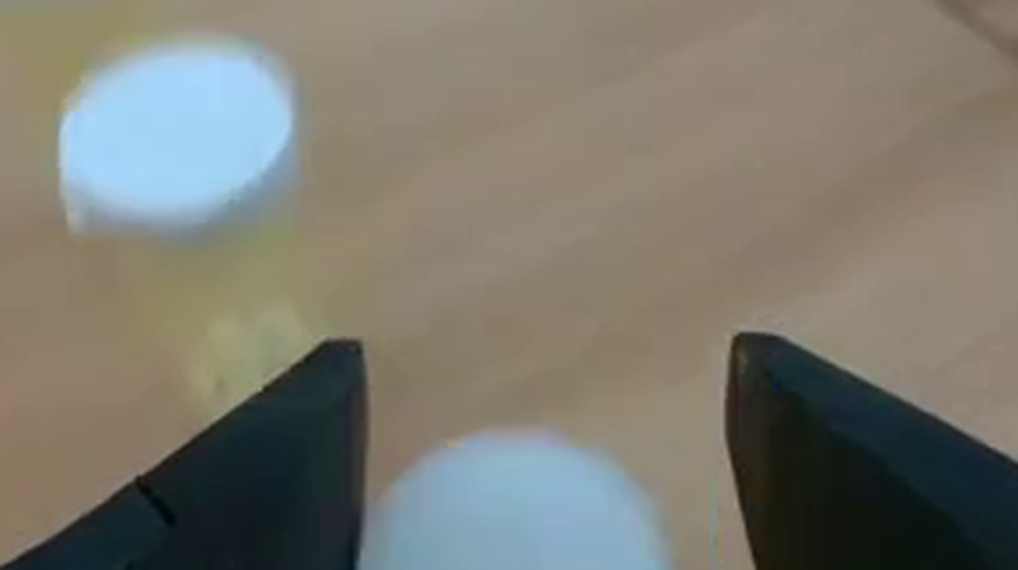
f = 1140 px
**From the camera's view, does putting your hand on the left side of the pale yellow medicine bottle at (176, 131) and pushing move the pale yellow medicine bottle at (176, 131) toward the white cap at (512, 543)?**
yes

**From the viewpoint of someone facing the lens, which side is the white cap at (512, 543) on when compared to the pale yellow medicine bottle at (176, 131), right or left?**
left

**A scan reads the image's pixels row by row starting from the bottom. Which does it reach first, the white cap at (512, 543) or the pale yellow medicine bottle at (176, 131)?**
the white cap

